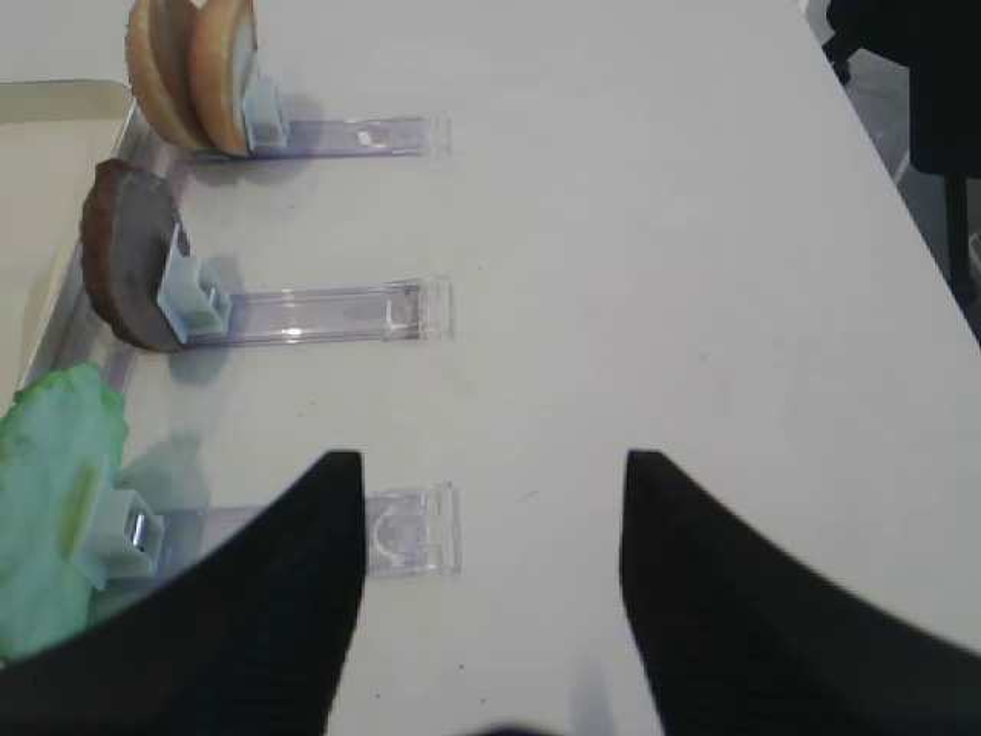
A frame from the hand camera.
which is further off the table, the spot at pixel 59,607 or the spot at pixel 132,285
spot at pixel 132,285
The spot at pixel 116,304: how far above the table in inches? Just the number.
2.6
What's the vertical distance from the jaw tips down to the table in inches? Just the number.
7.9
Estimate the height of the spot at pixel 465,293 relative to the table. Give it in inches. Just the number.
0.0
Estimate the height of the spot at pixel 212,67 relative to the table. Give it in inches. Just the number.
3.1
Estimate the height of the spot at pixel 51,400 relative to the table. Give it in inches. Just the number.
3.5
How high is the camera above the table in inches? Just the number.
12.4
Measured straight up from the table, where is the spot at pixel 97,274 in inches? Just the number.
3.2
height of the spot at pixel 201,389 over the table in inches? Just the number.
0.0
